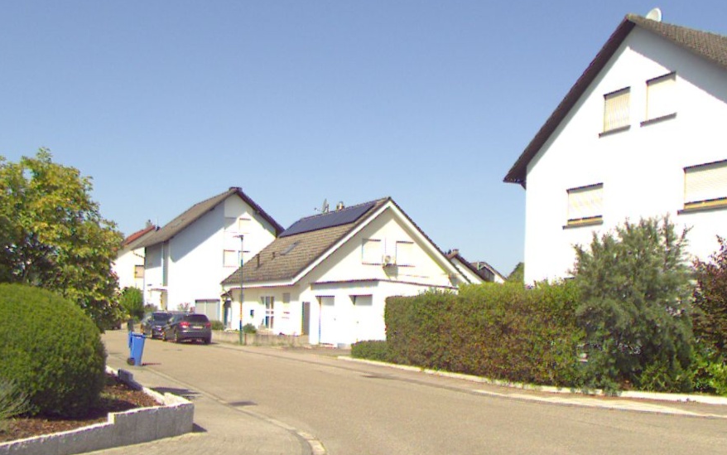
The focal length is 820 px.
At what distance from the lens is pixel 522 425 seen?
11.5 m

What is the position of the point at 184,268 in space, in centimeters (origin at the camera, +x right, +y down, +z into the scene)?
(-1492, 324, 6678)

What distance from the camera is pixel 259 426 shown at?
1044 cm

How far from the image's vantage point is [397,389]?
16442 mm

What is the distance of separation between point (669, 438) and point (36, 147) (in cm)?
1014

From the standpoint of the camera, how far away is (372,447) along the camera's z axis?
30.0 feet

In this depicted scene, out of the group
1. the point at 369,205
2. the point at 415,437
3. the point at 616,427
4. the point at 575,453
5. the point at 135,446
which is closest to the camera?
the point at 135,446

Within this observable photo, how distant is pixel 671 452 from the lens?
31.5 ft

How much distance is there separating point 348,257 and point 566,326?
26383 millimetres

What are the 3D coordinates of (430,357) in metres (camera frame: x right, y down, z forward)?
(1.83, 3.46, 22.52)

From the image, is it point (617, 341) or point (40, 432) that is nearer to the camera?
point (40, 432)

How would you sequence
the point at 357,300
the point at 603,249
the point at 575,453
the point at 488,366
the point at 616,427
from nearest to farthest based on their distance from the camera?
1. the point at 575,453
2. the point at 616,427
3. the point at 603,249
4. the point at 488,366
5. the point at 357,300

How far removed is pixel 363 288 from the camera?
113 feet

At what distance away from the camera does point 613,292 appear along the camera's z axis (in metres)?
17.4

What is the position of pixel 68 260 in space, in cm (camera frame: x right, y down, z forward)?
(-452, 47, 1213)

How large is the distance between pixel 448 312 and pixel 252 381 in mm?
6246

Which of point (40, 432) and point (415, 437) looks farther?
point (415, 437)

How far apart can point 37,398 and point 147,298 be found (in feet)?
203

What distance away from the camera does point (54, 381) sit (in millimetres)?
8788

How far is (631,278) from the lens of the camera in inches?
683

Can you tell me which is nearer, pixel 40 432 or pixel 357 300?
pixel 40 432

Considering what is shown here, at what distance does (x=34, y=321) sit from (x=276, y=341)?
26220 millimetres

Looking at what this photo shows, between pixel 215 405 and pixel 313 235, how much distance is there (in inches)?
1304
